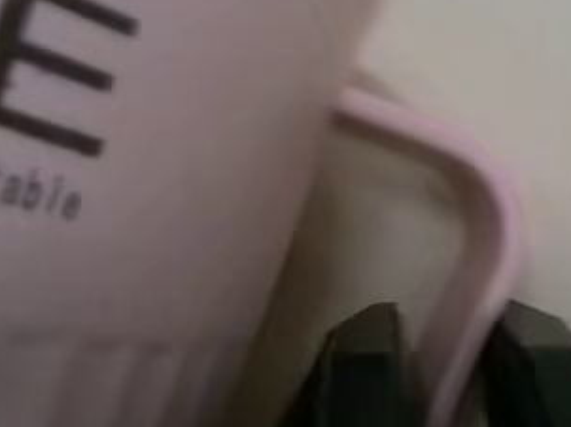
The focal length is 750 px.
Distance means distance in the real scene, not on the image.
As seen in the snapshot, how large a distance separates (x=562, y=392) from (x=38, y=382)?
0.047 meters

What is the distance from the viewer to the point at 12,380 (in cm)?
6.5

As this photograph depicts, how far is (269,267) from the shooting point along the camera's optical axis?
80mm

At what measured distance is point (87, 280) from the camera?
0.216 ft

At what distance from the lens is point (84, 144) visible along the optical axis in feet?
0.213

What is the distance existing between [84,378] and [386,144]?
0.046 metres

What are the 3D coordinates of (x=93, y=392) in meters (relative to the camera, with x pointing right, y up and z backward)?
(-0.016, -0.016, -0.067)

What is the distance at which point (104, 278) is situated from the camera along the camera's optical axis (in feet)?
0.218

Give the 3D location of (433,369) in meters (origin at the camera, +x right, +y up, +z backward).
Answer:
(0.017, -0.018, -0.085)

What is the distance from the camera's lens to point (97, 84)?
0.214 ft

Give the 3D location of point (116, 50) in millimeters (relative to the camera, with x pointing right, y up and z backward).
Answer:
(-14, 13, -66)

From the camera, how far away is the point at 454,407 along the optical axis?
0.082 metres

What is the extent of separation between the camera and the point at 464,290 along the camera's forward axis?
8.9cm

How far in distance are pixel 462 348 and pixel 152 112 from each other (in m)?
0.042

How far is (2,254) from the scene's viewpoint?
6.3 cm

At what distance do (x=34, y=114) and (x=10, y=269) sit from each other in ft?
0.041
